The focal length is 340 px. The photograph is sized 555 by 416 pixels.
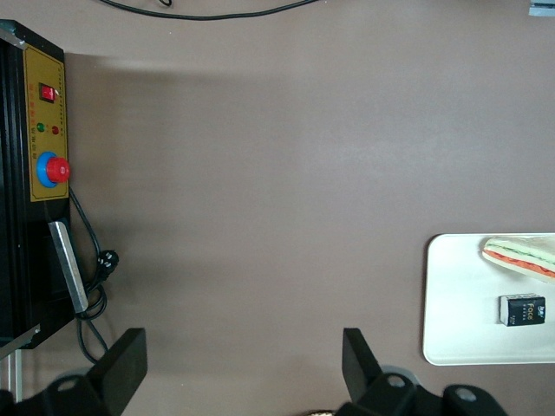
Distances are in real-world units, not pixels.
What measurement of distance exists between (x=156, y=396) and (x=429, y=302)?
1.782ft

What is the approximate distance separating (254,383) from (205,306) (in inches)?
6.97

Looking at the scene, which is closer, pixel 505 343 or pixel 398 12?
pixel 398 12

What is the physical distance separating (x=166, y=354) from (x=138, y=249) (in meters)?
0.203

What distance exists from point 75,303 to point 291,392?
0.413 meters

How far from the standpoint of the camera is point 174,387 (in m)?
0.628

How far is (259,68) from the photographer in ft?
1.873

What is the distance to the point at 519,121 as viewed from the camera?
601mm

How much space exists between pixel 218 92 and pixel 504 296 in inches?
25.15

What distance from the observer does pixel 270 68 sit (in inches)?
22.51

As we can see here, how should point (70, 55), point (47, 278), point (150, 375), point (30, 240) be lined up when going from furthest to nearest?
point (150, 375), point (70, 55), point (47, 278), point (30, 240)

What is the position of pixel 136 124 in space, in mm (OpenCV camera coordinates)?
(-244, -150, 570)

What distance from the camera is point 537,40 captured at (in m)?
0.588

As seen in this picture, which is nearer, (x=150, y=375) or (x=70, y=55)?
(x=70, y=55)

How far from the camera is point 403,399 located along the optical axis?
8.8 centimetres

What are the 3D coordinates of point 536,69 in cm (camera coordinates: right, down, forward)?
(45.4, -25.3, 59.4)

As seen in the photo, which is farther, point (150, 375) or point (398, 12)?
point (150, 375)

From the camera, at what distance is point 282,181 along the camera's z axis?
0.593 metres

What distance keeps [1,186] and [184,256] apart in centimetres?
28.7

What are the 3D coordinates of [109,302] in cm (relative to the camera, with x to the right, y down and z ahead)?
(-30.9, 16.3, 60.8)

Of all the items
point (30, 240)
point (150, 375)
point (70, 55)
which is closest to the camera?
point (30, 240)

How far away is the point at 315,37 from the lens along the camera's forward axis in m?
0.569

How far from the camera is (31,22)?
54.3 cm
